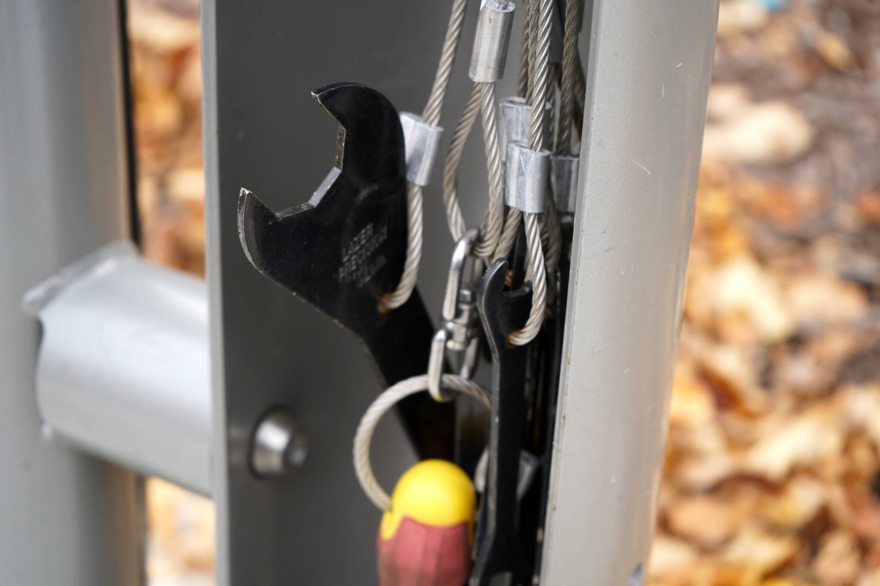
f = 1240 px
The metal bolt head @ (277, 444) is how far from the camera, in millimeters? roughly 394 mm
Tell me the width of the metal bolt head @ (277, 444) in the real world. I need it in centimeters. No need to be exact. roughly 2 cm
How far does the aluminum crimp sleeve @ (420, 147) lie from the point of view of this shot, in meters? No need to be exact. roughly 0.36 m
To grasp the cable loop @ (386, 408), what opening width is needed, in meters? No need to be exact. roughly 0.04 m
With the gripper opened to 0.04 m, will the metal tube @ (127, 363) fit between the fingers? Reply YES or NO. NO
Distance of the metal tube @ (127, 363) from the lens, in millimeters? roughly 459 mm
